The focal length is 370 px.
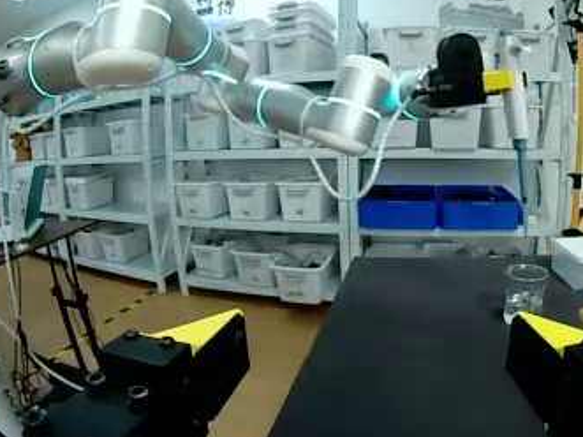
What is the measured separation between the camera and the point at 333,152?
6.511ft

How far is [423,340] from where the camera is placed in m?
0.472

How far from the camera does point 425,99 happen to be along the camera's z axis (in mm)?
554

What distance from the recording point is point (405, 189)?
7.568ft

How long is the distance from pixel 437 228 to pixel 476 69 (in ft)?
4.799

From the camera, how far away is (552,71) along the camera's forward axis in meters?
1.477

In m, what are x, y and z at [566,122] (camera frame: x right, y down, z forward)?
(1.373, -0.479, 1.459)

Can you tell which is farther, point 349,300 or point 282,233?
point 282,233

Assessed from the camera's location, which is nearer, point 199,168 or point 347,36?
point 347,36

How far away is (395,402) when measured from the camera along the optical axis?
0.358 metres

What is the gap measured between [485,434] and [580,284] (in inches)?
16.33

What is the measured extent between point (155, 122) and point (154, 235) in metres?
0.791

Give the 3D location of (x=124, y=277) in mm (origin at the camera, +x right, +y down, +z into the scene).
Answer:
(-1410, 497, 2846)

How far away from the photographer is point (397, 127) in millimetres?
1776

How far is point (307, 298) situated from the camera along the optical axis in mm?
2055

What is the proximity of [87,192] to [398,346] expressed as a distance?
2.965 meters

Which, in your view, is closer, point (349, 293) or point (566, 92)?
point (349, 293)

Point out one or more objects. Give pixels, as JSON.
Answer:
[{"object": "beaker", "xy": [525, 289]}]
